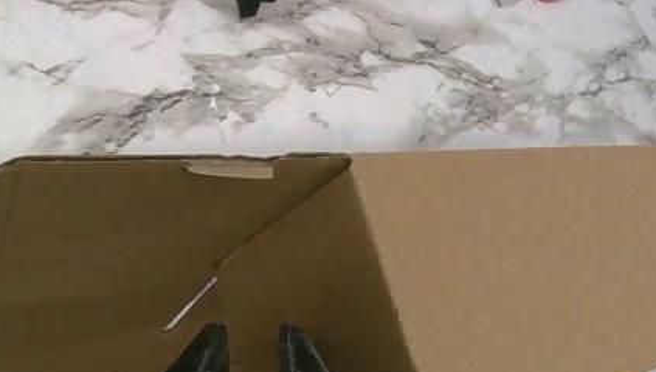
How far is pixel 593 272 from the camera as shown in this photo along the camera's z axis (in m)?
0.167

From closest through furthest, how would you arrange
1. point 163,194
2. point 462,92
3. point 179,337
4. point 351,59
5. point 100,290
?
point 163,194
point 100,290
point 179,337
point 351,59
point 462,92

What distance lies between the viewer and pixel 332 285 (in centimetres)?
14.3

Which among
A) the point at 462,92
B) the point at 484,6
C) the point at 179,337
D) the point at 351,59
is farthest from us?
the point at 484,6

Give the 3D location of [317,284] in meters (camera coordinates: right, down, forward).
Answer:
(-0.003, 0.022, 0.146)

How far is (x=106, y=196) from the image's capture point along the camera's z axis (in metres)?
0.123

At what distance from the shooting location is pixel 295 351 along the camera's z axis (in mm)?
121

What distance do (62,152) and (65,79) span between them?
0.116 ft

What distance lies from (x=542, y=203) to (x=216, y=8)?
24.2cm

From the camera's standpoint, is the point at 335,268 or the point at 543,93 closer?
the point at 335,268

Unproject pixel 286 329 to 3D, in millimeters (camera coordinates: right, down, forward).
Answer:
(-9, 30, 136)

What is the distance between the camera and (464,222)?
15.0cm

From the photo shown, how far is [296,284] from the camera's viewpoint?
15.2 centimetres

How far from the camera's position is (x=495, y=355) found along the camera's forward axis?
0.139 metres

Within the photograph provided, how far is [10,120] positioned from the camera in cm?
28.1

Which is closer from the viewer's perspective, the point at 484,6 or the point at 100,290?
the point at 100,290

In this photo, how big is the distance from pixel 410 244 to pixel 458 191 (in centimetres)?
2.2

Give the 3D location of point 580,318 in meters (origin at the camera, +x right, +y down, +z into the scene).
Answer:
(0.059, 0.031, 0.158)

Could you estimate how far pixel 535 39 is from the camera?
1.654 ft

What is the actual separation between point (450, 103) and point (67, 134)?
23.9 cm

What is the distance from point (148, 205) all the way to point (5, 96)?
18.8 cm

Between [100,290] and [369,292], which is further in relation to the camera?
[100,290]

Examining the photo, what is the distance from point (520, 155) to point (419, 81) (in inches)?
10.24
